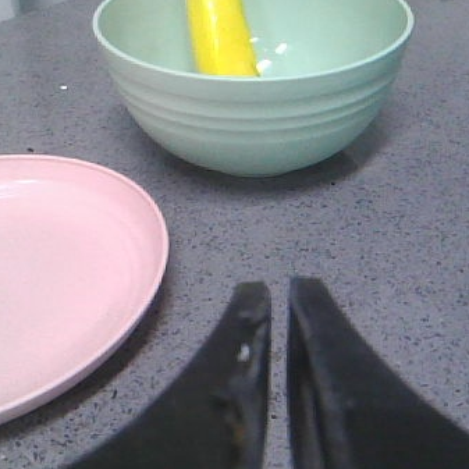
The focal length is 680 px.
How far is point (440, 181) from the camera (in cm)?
44.7
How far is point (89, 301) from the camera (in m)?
0.342
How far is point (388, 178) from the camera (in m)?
0.449
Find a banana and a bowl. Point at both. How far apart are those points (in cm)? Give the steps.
Banana: at (215, 13), depth ≈ 46.0 cm
Bowl: at (329, 31), depth ≈ 49.9 cm
Difference across the image ≈ 8.0 cm
Depth difference = 49.9 − 46.0 = 3.9 cm
Straight-line distance = √(difference across the image² + depth difference²) = √(8.0² + 3.9²) = 8.9 cm
